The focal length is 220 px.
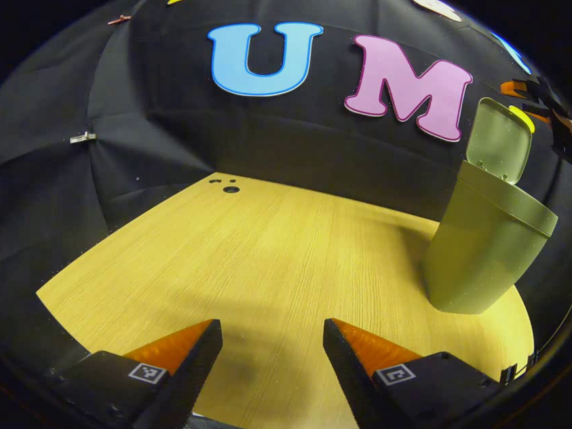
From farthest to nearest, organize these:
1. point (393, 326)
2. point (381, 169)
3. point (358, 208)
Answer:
point (358, 208)
point (381, 169)
point (393, 326)

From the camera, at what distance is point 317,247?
47.5cm

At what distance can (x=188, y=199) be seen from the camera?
1.976 ft

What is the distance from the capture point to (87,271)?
0.274 metres

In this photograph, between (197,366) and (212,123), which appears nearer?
(197,366)

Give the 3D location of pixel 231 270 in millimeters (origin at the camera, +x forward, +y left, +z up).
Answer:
(370, 97, -114)

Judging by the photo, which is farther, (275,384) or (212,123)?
(212,123)

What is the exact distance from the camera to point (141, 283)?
0.294 m

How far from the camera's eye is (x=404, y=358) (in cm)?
7.8

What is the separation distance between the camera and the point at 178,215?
51.2 centimetres

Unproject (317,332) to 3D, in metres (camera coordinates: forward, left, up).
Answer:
(0.272, -0.049, -0.195)

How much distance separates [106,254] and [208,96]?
0.584 meters

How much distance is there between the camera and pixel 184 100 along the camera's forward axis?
0.581 meters

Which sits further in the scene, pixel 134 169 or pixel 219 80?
pixel 134 169

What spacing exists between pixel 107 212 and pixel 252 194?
556 millimetres

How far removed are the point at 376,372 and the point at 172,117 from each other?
0.859m

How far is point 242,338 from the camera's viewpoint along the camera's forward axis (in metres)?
0.248

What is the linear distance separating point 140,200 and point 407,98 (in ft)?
3.222

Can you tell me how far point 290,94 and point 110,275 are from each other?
2.142ft

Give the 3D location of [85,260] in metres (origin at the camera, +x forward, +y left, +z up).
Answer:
(0.294, 0.412, -0.101)

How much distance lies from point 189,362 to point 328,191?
0.695 meters

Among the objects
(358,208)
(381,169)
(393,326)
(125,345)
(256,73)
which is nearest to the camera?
(125,345)

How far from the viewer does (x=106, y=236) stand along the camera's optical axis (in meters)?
0.603
